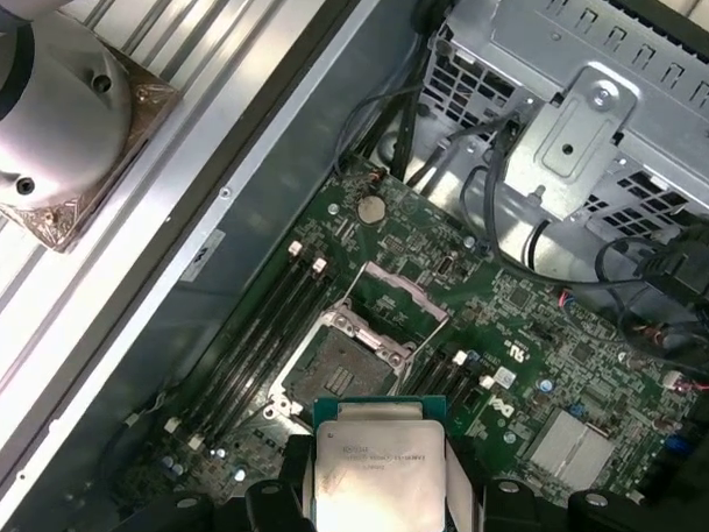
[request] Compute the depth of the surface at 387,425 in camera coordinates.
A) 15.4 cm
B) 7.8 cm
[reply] A) 15.4 cm
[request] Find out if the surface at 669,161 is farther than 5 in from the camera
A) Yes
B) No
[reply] A) Yes
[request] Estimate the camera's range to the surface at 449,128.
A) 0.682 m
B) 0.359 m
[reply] B) 0.359 m
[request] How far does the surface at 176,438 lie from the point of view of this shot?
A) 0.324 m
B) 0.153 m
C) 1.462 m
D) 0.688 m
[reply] A) 0.324 m
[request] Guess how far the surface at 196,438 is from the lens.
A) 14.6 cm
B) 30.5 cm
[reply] B) 30.5 cm
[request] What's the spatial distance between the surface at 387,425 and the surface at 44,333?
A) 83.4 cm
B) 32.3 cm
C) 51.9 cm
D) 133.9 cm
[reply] B) 32.3 cm
